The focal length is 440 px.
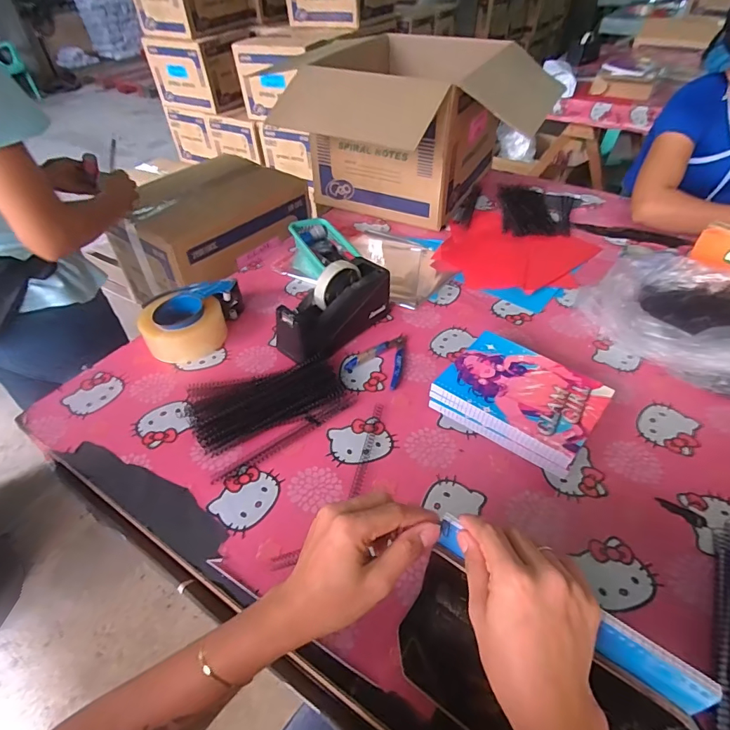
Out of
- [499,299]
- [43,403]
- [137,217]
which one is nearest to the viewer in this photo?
[43,403]

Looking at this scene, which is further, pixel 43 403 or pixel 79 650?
pixel 79 650

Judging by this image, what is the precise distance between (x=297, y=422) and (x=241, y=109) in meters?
2.371

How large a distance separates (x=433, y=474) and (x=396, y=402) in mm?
126

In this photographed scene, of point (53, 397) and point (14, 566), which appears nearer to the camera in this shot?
point (53, 397)

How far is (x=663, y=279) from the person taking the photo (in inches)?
30.41

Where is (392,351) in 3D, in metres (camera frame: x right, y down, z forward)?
(0.045, -0.022, 0.722)

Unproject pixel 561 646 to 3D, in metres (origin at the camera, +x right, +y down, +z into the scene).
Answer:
(0.121, 0.173, 0.270)

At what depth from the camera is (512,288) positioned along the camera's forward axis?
84.3 cm

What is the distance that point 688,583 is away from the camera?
0.463 metres

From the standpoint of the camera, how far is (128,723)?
0.310m

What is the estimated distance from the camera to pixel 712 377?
63.8 centimetres

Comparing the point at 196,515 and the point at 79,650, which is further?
the point at 79,650

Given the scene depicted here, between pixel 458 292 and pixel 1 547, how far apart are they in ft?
4.871

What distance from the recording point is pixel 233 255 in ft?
3.560

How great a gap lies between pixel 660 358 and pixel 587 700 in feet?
1.773

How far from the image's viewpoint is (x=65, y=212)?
71.6cm

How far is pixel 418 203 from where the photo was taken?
102.1 centimetres

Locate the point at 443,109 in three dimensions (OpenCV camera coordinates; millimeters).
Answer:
(150, -484, 836)

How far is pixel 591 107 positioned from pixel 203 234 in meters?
1.763

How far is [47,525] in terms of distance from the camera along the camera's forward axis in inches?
57.17

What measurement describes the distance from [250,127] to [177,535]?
2.424m

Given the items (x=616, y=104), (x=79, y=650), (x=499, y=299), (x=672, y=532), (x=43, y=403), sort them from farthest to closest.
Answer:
(x=616, y=104), (x=79, y=650), (x=499, y=299), (x=43, y=403), (x=672, y=532)
